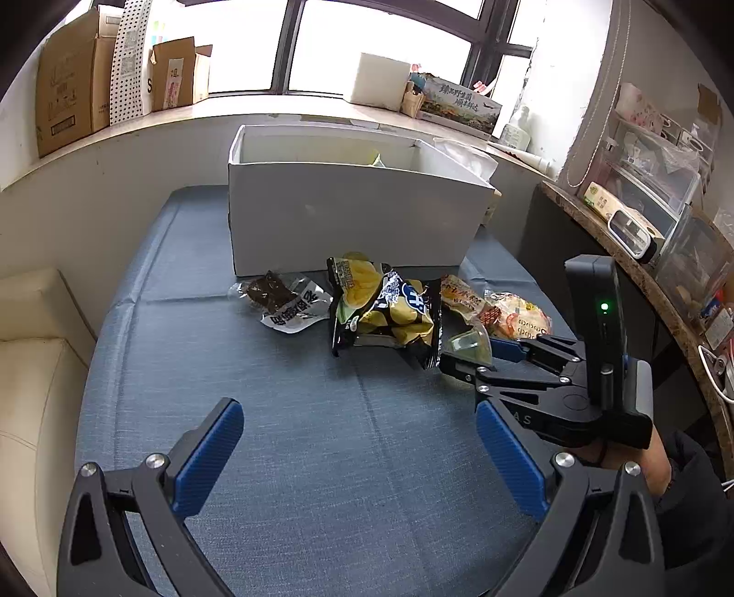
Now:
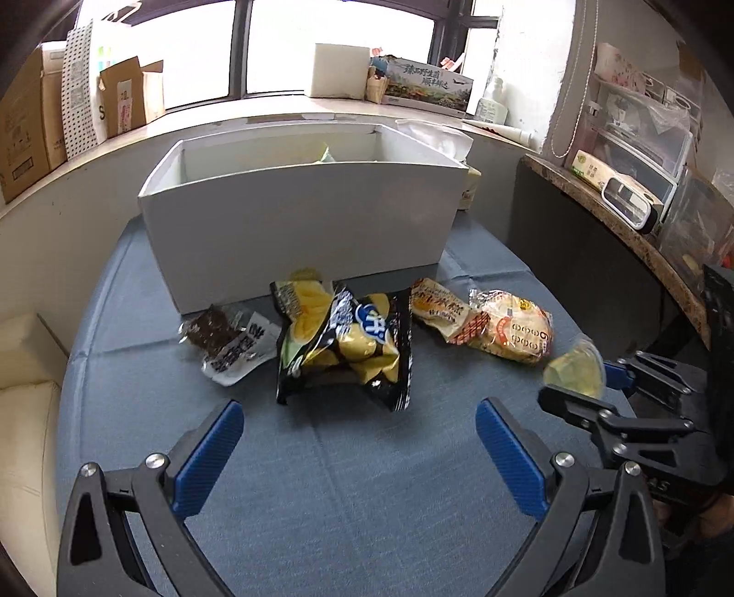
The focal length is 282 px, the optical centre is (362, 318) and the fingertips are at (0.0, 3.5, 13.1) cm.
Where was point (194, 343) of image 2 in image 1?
[254, 300]
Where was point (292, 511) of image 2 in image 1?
[336, 446]
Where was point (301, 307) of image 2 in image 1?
[353, 281]
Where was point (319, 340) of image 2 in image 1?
[374, 304]
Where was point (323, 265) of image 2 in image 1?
[368, 252]
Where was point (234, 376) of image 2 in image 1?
[294, 328]
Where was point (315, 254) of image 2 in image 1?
[361, 243]
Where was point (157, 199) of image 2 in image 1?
[246, 171]
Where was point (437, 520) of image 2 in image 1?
[455, 466]
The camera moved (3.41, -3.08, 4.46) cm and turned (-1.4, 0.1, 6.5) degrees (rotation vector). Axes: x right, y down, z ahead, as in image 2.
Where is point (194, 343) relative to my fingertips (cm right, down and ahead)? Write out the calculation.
In image 1: (254, 300)
Lens distortion: too large to triangulate
Depth by eye ≈ 19.4 cm
Right of the camera ≈ -13.2 cm
Down from the camera ≈ 2.0 cm
Offset = (right, down, depth) - fingertips = (-13.2, 2.0, 19.4) - (0.0, 3.5, 13.1) = (-13.2, -1.5, 6.3) cm
Between the fingers? no
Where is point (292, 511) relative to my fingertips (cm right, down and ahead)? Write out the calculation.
In image 1: (336, 446)
Lens distortion: too large to triangulate
Depth by eye ≈ 13.7 cm
Right of the camera ≈ -4.2 cm
Down from the camera ≈ 11.6 cm
Offset = (right, down, depth) - fingertips = (-4.2, 11.6, 13.7) - (0.0, 3.5, 13.1) = (-4.2, 8.1, 0.6) cm
Between the fingers? no
